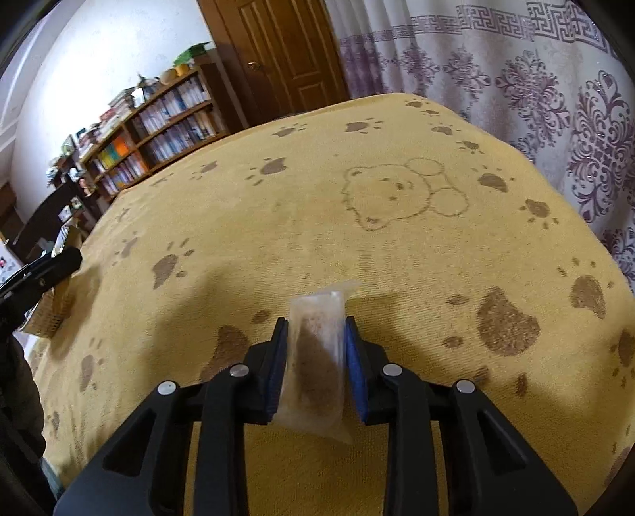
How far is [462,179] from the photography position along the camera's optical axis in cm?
18.4

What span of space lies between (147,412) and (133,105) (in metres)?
2.099

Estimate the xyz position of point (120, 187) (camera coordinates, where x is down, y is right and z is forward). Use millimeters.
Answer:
(-713, -1872, 1711)

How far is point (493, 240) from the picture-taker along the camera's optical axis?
135mm

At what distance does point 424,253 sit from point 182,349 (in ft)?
0.589

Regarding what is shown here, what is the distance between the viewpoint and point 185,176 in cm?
39.7

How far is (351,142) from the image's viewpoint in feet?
0.931

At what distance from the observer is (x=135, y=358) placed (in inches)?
6.03

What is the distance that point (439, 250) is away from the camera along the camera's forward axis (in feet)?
0.476

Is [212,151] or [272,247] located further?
[212,151]

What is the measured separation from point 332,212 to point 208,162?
331 millimetres

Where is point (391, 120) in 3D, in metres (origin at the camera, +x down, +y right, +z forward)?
(-0.211, 0.114, 0.309)

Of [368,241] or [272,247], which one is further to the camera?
[272,247]

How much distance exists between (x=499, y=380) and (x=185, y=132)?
1968mm

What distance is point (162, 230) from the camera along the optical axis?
0.912 ft

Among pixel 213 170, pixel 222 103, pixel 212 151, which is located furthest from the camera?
pixel 222 103

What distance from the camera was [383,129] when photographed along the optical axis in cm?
29.1

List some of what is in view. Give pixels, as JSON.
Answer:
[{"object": "clear packet", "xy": [317, 363]}]
